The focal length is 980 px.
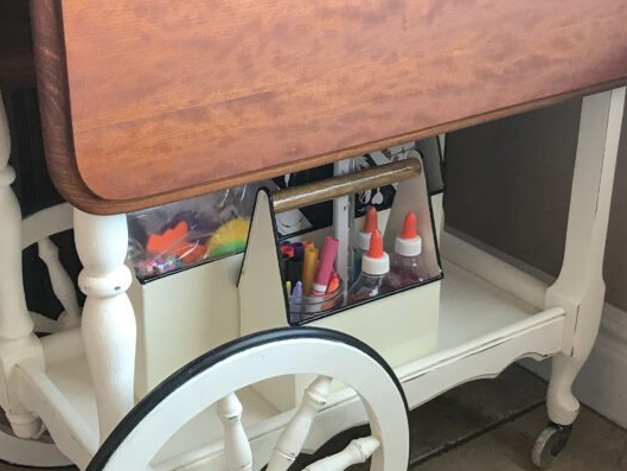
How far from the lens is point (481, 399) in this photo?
1376 millimetres

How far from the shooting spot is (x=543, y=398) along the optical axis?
1.39 meters

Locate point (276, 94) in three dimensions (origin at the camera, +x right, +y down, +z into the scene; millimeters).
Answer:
(-28, -108, 746)

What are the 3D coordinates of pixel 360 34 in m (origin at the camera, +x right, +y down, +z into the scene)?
(0.04, -0.16, 0.77)

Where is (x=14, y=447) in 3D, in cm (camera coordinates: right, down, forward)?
(-36, 26, 118)

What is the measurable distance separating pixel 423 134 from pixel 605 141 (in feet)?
1.05

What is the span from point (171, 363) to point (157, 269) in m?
0.12

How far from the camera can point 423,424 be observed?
132 centimetres

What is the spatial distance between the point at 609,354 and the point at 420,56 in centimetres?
66

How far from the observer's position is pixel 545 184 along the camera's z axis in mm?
1353

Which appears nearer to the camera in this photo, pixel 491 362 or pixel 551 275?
pixel 491 362

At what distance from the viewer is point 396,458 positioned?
96 centimetres

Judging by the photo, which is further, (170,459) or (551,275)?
(551,275)

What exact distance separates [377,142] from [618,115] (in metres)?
0.38

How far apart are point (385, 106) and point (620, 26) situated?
11.5 inches

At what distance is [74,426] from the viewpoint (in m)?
0.96

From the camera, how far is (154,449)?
79 cm

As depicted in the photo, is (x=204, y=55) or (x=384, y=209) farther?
(x=384, y=209)

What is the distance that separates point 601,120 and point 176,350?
0.52 m

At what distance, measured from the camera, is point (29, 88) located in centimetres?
108

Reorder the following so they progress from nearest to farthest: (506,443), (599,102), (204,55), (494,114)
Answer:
(204,55) → (494,114) → (599,102) → (506,443)

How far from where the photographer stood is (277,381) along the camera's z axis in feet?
3.41

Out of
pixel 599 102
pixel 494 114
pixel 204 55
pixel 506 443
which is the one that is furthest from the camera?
pixel 506 443
